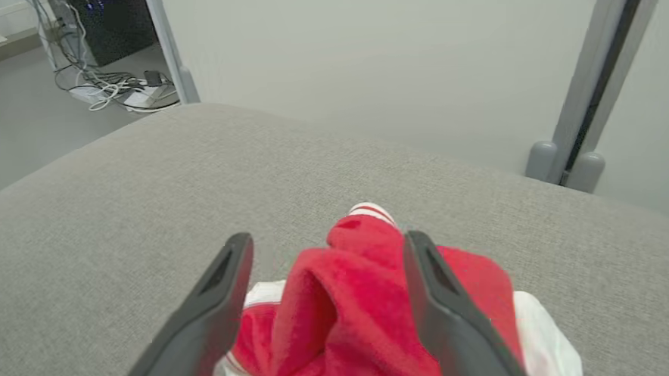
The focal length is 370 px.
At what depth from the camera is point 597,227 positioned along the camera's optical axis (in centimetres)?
30.7

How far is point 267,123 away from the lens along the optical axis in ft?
1.66

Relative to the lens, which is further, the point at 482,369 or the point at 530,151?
the point at 530,151

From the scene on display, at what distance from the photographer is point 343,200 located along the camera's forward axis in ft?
1.12

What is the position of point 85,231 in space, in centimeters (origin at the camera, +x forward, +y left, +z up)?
(33.4, 23.1, -4.0)

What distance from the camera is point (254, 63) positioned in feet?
3.04

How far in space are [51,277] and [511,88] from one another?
662 mm

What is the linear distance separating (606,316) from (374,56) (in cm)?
60.9

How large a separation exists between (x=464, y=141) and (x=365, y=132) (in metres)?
0.22

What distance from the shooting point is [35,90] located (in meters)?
1.79

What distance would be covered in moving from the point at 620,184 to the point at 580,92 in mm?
166

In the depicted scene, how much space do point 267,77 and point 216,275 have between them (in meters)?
0.90

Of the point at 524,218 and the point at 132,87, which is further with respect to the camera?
the point at 132,87

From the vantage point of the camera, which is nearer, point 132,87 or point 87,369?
point 87,369

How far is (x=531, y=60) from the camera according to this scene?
58.8cm

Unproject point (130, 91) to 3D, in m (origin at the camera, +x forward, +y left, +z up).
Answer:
(1.581, 0.872, 0.410)

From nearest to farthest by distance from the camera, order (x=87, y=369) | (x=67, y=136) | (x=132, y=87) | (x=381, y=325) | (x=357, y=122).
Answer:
(x=381, y=325) → (x=87, y=369) → (x=357, y=122) → (x=67, y=136) → (x=132, y=87)

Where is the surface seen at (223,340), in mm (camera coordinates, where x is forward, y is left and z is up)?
(78, 24, -33)

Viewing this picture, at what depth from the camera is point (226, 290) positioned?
3.18 inches

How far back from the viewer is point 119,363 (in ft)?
0.74

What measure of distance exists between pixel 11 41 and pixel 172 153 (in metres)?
2.57

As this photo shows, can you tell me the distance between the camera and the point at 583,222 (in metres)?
0.31

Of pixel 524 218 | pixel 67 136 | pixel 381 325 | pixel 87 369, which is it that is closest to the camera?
pixel 381 325
